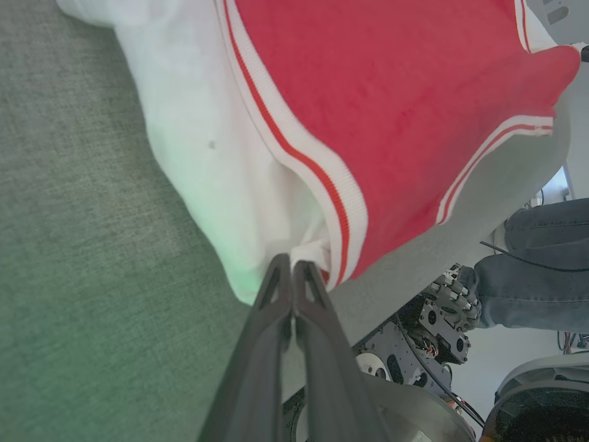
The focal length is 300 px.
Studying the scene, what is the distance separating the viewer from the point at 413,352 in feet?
1.665

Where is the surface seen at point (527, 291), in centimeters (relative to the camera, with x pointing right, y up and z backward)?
(56.0, -16.9, -69.0)

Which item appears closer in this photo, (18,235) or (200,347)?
(18,235)

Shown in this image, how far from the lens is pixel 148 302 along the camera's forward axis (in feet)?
0.371

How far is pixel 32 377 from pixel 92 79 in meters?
0.104

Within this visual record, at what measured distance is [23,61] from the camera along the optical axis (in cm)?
9.7

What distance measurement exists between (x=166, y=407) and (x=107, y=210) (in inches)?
3.19

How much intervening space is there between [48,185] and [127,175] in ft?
0.080

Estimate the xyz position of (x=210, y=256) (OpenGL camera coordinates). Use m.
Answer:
(-0.036, -0.015, -0.128)

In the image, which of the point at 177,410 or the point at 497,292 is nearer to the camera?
the point at 177,410

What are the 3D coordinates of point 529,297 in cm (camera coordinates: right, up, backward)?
(56.0, -18.2, -68.3)

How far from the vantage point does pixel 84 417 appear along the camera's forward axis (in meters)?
0.100

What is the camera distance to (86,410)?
0.100 m

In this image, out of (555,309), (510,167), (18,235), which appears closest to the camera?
(18,235)

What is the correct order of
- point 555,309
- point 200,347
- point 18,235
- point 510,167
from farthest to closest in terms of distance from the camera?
point 555,309, point 510,167, point 200,347, point 18,235

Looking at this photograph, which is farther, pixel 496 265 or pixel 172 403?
pixel 496 265

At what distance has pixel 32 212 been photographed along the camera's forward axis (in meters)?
0.095

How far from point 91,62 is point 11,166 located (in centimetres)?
4.6

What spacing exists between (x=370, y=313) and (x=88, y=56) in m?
0.210

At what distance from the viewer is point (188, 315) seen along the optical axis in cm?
12.1

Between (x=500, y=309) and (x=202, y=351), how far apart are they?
85.2 cm

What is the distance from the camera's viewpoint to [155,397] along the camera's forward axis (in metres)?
0.113

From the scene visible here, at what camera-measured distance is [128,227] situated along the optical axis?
0.111m
